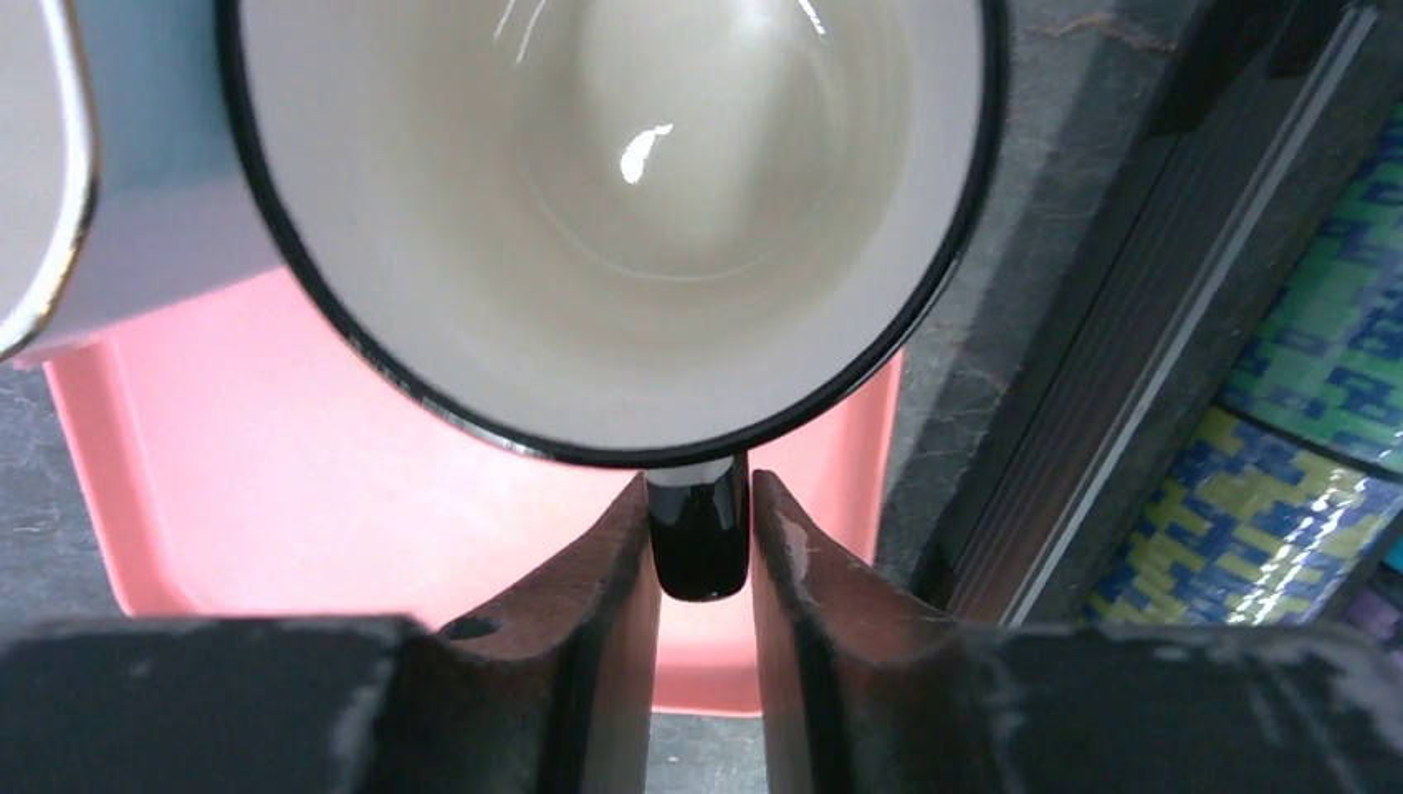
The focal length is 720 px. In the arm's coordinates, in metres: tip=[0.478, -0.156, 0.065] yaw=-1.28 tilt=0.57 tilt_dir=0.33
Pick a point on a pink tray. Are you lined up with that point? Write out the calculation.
Pink tray: at (331, 480)
Spot straight below the gripper: (703, 488)
Error right in the picture ≈ -0.110 m
Error up in the picture ≈ -0.021 m
Picture right, in the arm's axes = (cos(yaw), sin(yaw)) = (cos(-1.28), sin(-1.28)) = (0.287, -0.958)
Picture up, in the arm's axes = (-sin(yaw), cos(yaw)) = (0.958, 0.287)
Move = error right × picture right + error up × picture up = -0.110 × (0.287, -0.958) + (-0.021) × (0.958, 0.287) = (-0.052, 0.099) m
Target = tip + move = (0.478, -0.156) + (-0.052, 0.099) = (0.426, -0.057) m
Length of the move = √((-0.052)² + 0.099²) = 0.112 m
Lined up (within 0.02 m)? 0.112 ≥ 0.02, so no
